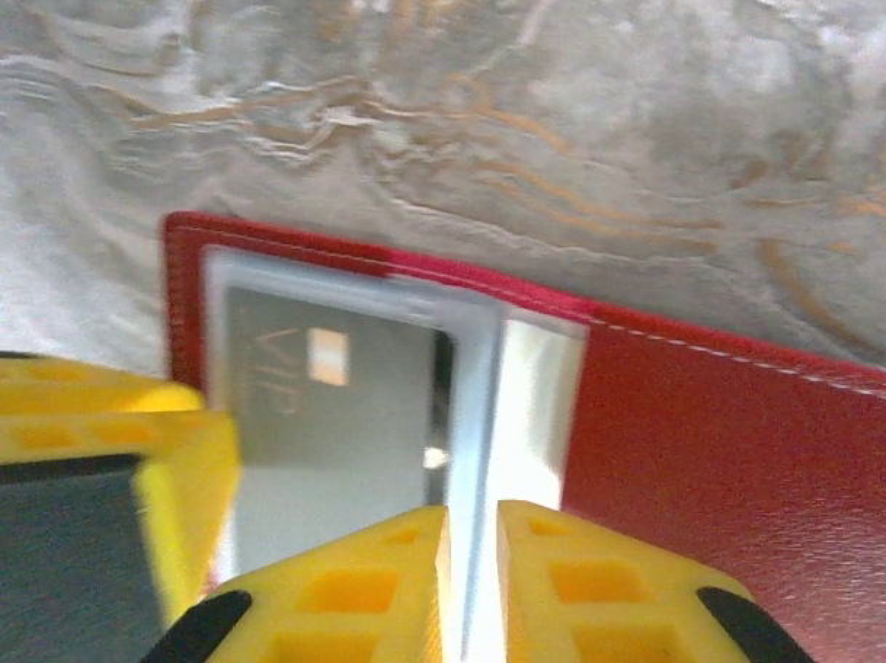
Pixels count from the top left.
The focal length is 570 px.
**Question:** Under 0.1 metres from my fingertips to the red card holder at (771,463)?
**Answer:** yep

